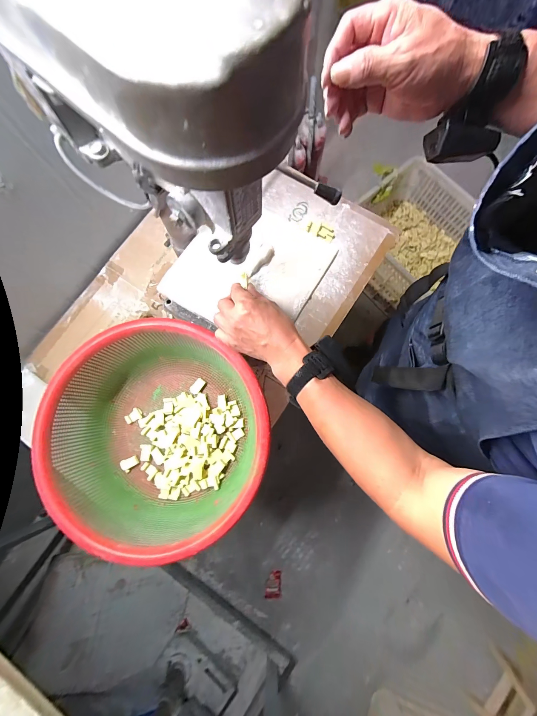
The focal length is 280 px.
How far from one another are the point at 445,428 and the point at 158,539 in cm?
51.9

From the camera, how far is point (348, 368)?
1.230 m

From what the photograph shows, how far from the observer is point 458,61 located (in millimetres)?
241

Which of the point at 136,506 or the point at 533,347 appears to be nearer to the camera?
the point at 533,347

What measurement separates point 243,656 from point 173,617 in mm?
293

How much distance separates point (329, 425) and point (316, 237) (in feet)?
1.948

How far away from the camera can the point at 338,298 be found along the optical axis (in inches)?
28.08

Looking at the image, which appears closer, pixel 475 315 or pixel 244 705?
pixel 475 315

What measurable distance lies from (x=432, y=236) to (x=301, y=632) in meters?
1.713

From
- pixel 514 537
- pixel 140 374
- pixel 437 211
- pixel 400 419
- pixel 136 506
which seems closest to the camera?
pixel 514 537

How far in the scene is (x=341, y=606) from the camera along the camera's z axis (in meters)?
1.041

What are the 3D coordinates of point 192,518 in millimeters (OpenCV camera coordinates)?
(-154, 325, 558)

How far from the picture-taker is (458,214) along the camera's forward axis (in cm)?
117.6

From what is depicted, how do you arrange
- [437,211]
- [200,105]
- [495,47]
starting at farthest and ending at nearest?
[437,211] → [495,47] → [200,105]

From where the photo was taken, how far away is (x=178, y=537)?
1.642ft

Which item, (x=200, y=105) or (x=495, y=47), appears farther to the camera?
(x=495, y=47)

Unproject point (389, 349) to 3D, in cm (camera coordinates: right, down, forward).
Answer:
(26.5, -1.8, 60.4)

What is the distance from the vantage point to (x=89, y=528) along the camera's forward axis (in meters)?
0.497

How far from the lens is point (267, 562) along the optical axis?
3.584 ft

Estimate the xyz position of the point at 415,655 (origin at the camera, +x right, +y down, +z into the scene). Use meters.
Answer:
(0.528, 1.065, 0.984)

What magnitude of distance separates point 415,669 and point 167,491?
114.3 cm

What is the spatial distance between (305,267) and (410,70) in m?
0.244

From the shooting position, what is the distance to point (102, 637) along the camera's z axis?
1.004 meters
